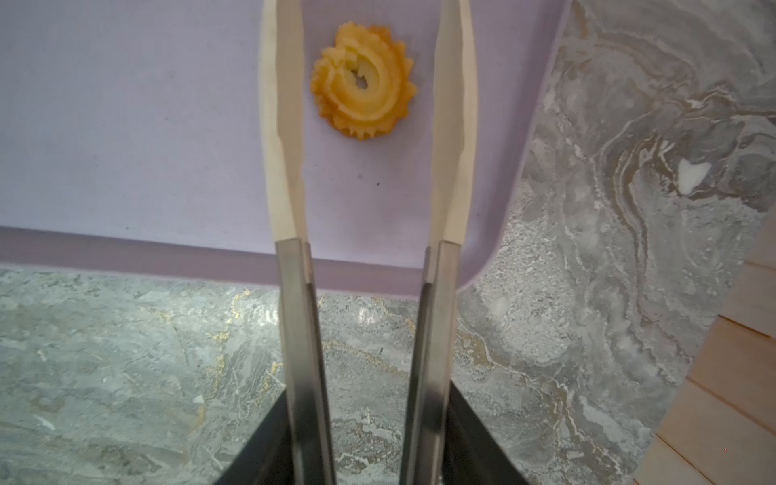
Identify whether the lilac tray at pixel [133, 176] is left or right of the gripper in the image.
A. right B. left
B

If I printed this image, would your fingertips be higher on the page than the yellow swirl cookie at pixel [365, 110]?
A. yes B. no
B

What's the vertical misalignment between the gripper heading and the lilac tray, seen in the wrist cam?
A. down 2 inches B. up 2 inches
B

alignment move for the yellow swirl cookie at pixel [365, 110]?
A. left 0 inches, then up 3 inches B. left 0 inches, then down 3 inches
A

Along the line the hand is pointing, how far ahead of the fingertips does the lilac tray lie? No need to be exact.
2 inches

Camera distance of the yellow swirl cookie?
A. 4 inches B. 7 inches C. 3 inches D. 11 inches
A

